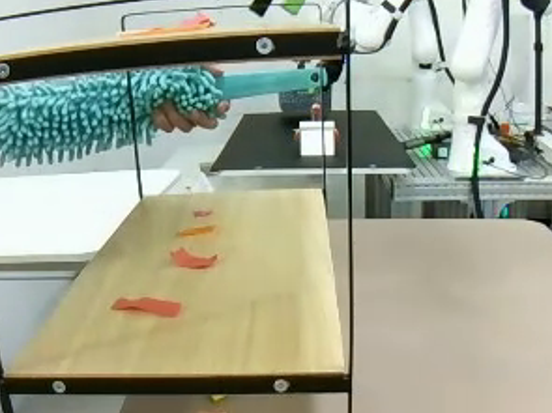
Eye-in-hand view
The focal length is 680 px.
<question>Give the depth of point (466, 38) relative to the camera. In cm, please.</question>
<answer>Around 193.9 cm</answer>
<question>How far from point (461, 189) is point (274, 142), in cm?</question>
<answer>Around 67.0 cm</answer>
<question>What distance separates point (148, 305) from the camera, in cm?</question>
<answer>Around 44.9 cm</answer>
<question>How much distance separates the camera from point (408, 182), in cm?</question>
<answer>Around 205.8 cm</answer>
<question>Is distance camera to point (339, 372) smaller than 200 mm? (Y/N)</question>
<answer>N</answer>
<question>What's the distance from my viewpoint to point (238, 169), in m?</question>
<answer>Around 2.023 m</answer>
